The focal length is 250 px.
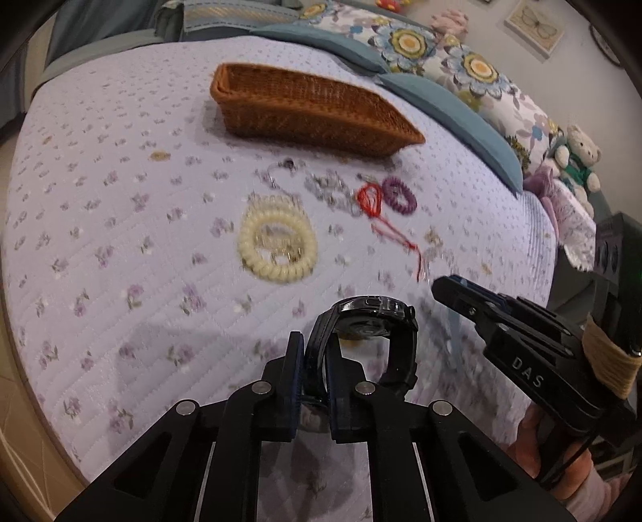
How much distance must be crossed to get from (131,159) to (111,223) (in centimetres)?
8.3

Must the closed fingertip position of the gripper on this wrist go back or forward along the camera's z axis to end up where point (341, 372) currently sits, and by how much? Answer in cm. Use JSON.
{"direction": "back", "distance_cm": 4.2}

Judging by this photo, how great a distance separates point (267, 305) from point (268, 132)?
209mm

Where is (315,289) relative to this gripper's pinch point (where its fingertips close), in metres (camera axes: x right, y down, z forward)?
(0.000, -0.025, 0.037)

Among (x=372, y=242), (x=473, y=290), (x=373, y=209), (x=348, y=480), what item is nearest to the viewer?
(x=348, y=480)

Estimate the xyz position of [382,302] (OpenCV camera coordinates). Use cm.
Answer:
(3.4, 1.4, 12.1)

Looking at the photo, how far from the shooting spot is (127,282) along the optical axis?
118 mm

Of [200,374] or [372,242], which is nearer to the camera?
[200,374]

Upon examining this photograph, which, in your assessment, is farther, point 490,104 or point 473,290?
point 490,104

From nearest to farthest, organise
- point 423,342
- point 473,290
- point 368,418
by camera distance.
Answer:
point 368,418
point 473,290
point 423,342

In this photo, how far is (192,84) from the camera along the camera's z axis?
29.3 centimetres

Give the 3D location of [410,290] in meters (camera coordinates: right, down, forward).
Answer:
(0.080, 0.014, 0.197)

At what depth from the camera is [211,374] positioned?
11.3cm

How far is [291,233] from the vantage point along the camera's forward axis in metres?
0.19

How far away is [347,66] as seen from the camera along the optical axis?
0.66 metres

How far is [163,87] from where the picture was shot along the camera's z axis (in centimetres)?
26.3

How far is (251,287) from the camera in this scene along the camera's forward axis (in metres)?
0.15

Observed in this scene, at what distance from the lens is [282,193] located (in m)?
0.21

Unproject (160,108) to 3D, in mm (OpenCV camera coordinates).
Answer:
(-207, -221, 226)

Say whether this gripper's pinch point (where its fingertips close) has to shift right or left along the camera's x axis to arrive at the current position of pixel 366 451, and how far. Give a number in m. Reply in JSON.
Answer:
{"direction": "right", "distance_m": 0.030}

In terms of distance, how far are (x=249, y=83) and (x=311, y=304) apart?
14.03 inches

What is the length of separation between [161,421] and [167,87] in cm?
45.8

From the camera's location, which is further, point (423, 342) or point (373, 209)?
point (373, 209)

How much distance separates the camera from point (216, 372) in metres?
0.12

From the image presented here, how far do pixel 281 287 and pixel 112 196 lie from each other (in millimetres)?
156

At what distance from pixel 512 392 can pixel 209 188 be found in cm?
35.1

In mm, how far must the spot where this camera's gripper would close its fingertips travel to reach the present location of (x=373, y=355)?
48
